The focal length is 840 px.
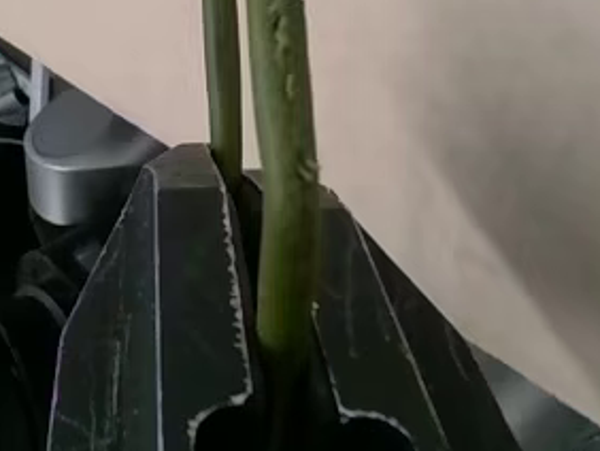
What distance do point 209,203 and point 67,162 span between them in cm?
35.1

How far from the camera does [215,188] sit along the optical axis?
8.1cm

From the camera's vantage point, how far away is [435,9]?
113mm

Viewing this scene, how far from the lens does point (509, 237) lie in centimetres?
11.4

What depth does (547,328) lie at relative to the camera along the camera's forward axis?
113mm

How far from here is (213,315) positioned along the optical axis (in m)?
0.064

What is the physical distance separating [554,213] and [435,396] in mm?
51

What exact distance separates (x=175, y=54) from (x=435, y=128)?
62 mm

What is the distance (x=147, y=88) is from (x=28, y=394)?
0.598 feet

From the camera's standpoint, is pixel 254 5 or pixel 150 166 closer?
pixel 254 5

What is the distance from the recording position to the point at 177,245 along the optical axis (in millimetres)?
70

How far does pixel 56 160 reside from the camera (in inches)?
16.19

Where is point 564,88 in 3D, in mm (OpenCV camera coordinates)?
(31, -16, 103)

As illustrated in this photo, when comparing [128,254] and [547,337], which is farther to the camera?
[547,337]

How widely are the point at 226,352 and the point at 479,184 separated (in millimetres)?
62

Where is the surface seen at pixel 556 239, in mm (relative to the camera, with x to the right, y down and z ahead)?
(31, 1, 109)

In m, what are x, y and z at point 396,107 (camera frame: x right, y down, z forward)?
(0.014, -0.017, 0.122)

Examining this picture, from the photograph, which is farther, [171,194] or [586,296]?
[586,296]

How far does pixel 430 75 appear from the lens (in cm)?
11.6

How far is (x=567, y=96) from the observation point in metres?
0.103
